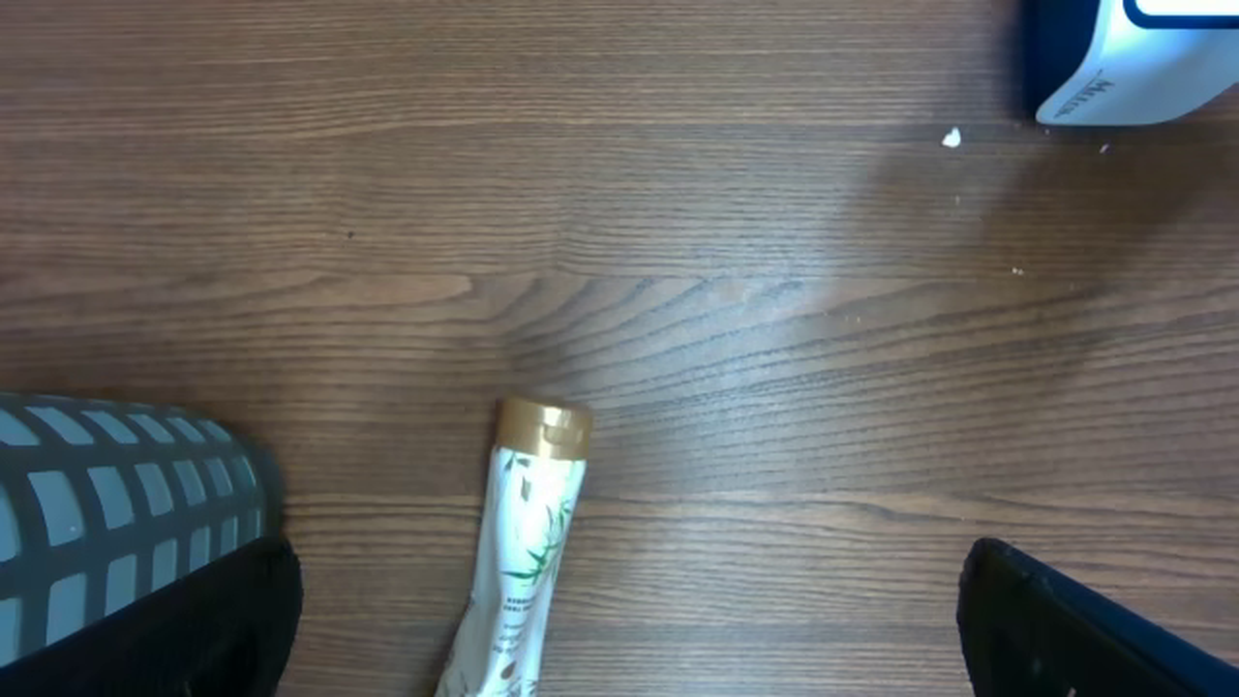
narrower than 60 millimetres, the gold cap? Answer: yep
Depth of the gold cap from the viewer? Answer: approximately 302 millimetres
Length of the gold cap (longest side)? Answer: approximately 46 millimetres
